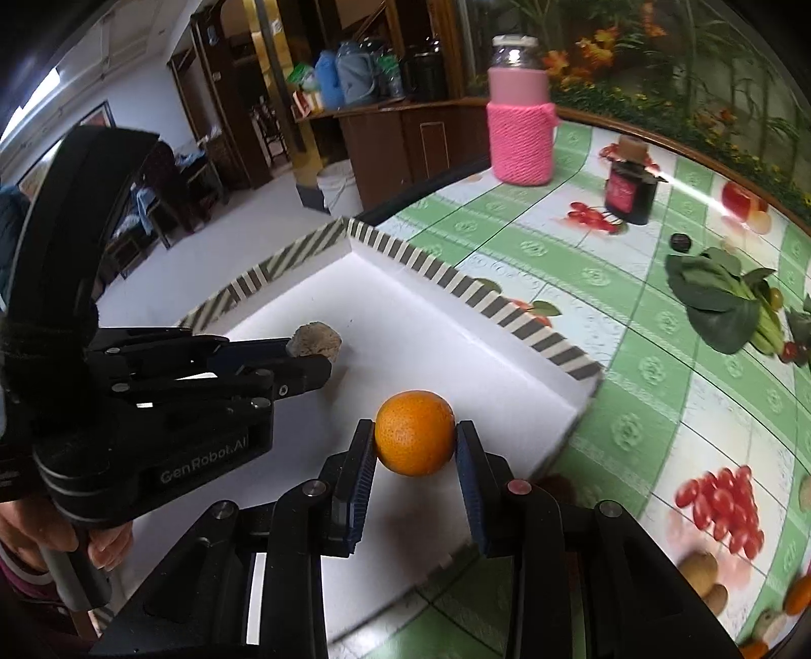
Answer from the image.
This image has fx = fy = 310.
Prompt: How wide is the orange located at (x=415, y=429) where the fingers would close on it? Report lengths in m.
Response: About 0.029 metres.

